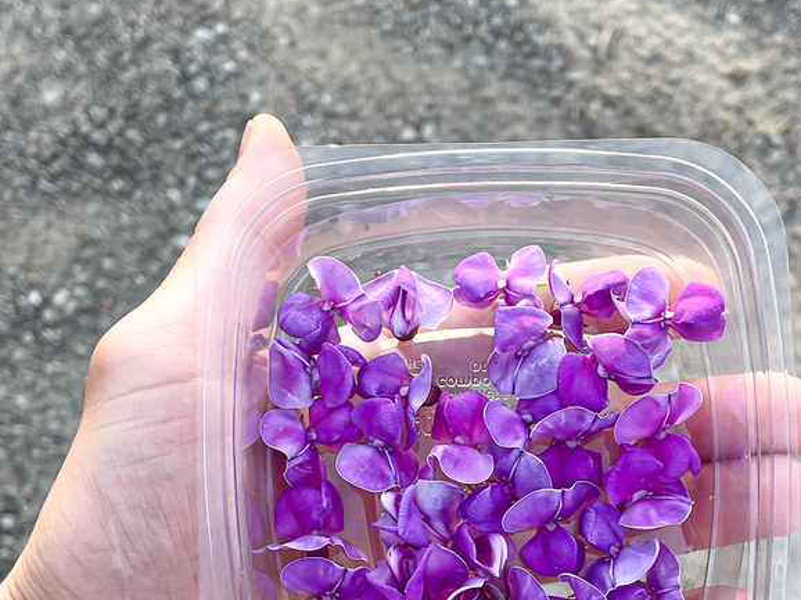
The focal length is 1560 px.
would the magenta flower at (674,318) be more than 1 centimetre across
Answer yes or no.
Yes
